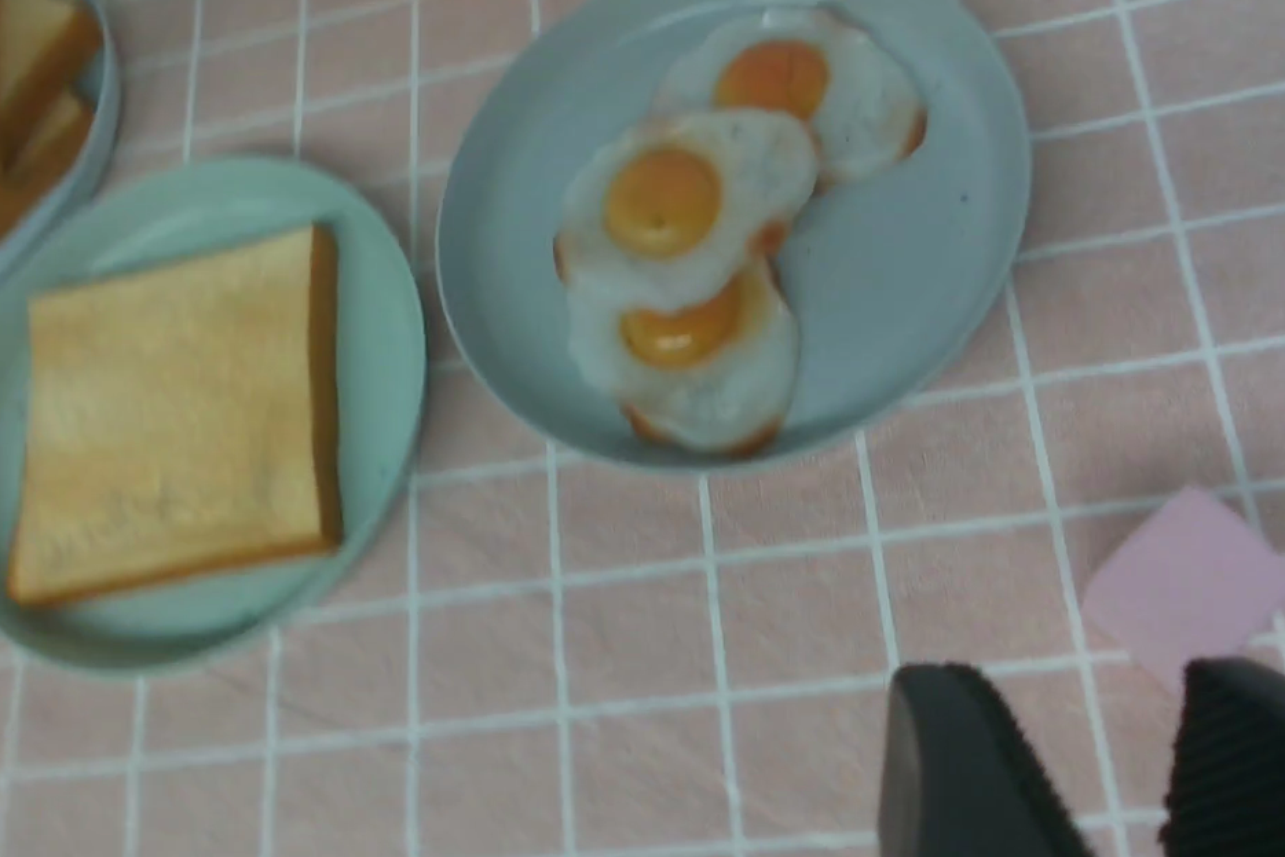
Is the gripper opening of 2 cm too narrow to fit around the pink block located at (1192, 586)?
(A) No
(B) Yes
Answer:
(B)
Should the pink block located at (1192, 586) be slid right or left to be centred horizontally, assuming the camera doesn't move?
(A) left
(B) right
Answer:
(A)
